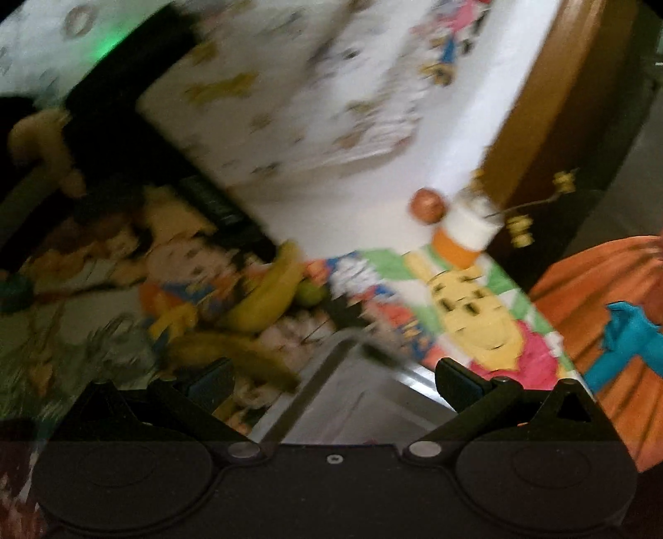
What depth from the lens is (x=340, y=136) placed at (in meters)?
0.356

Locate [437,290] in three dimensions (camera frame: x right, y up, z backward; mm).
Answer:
(137, -6, -401)

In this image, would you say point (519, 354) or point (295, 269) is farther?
point (519, 354)

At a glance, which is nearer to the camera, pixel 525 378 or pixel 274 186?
pixel 525 378

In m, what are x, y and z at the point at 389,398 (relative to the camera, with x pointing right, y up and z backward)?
(0.048, -0.100, -0.259)

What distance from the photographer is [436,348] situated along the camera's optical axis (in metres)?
0.314

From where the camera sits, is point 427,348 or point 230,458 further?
point 427,348

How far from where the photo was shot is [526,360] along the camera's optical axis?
1.158ft

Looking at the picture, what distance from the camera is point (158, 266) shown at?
278 millimetres

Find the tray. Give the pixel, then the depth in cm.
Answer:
(332,373), 26.4 cm

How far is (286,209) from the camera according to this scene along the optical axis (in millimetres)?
417

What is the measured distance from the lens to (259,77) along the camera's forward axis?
256 millimetres

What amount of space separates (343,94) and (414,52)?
0.115m

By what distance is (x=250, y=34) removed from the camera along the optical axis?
8.34 inches

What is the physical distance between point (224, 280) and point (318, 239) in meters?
0.142

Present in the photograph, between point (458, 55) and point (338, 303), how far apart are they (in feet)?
1.361

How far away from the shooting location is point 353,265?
378 millimetres

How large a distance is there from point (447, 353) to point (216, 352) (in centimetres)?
23.4

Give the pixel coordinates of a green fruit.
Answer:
(309, 292)
